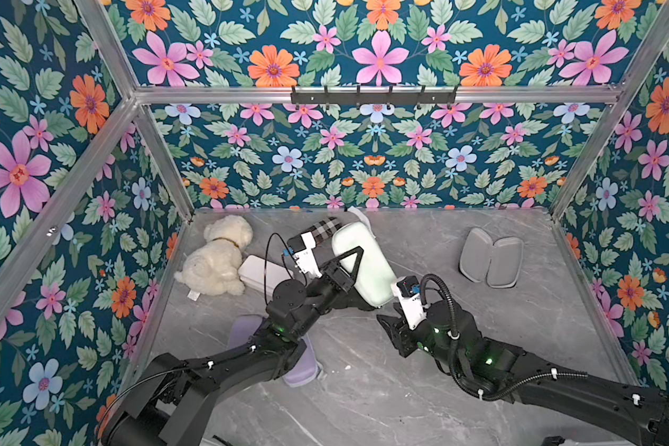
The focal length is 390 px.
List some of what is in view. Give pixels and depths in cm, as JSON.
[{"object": "open beige case", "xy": [498, 262], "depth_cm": 109.8}, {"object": "black hook rail", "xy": [359, 98], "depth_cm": 94.8}, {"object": "white plush dog toy", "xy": [211, 267], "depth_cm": 98.1}]
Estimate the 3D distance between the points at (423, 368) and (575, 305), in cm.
46.1
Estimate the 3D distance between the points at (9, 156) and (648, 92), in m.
1.29
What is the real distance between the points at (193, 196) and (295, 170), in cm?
35.3
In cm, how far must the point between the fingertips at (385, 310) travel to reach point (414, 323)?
10.4
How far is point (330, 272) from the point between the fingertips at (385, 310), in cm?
16.7
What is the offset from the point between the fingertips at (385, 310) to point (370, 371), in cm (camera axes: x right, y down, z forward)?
-2.6, 16.0, 10.8
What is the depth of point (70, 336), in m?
0.78
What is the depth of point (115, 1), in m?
0.81
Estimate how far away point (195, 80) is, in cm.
93.6
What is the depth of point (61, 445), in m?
0.74
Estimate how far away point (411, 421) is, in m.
0.84
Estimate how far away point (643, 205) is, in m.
0.91
